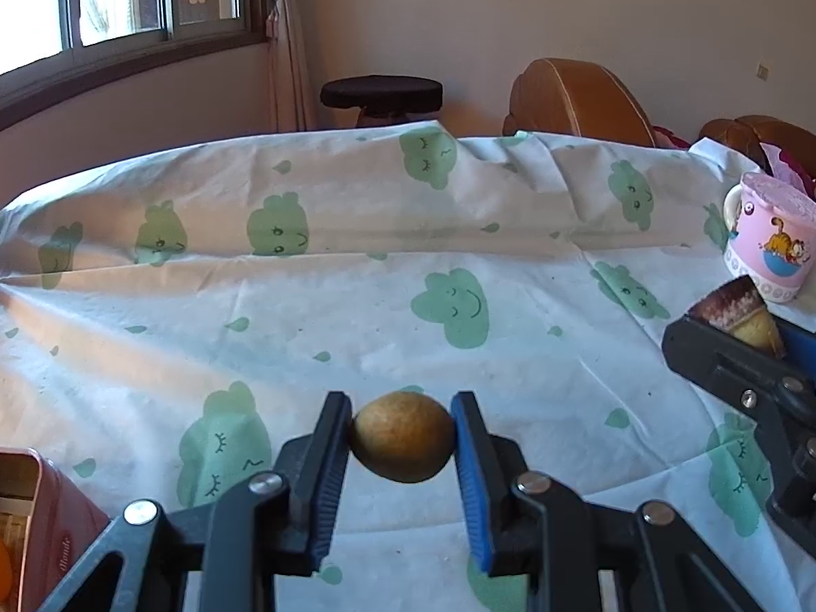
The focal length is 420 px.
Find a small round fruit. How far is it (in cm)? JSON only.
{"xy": [402, 437], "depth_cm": 9.9}
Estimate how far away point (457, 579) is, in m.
0.120
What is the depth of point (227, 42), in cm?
152.0
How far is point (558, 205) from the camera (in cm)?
29.3
